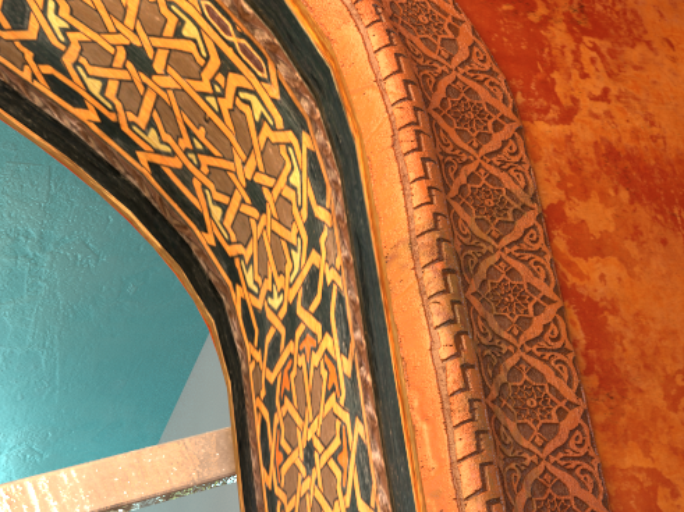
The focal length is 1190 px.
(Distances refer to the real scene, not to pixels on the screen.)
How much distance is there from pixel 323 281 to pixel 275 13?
57cm

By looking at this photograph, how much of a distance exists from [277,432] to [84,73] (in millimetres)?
1080

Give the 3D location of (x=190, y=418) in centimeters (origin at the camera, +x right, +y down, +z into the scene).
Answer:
(-78, 85, 633)

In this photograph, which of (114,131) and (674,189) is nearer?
(674,189)

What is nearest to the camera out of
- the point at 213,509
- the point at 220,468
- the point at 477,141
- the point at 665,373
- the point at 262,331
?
the point at 665,373

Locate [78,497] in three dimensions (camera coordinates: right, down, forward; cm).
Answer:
(-66, 62, 311)

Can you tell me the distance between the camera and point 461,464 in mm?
1967

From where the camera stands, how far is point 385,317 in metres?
2.25

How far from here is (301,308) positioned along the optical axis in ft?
8.96

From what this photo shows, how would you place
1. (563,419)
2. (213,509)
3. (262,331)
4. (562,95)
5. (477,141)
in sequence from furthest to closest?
(213,509) > (262,331) > (562,95) > (477,141) > (563,419)

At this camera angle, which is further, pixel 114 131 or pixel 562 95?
pixel 114 131

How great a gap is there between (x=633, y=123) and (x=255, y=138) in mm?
872

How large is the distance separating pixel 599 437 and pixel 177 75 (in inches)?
56.3

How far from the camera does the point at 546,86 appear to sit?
265cm

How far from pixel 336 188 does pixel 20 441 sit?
4.72 metres

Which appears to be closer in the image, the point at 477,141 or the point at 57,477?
the point at 477,141

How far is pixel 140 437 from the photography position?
6958 mm

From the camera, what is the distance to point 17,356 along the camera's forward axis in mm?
5979

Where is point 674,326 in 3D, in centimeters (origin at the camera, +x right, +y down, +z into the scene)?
(68, 14, 240)

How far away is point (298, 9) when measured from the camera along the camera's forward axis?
8.48ft

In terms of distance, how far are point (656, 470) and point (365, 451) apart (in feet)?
1.86

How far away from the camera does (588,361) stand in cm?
227

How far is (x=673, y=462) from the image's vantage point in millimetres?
2206
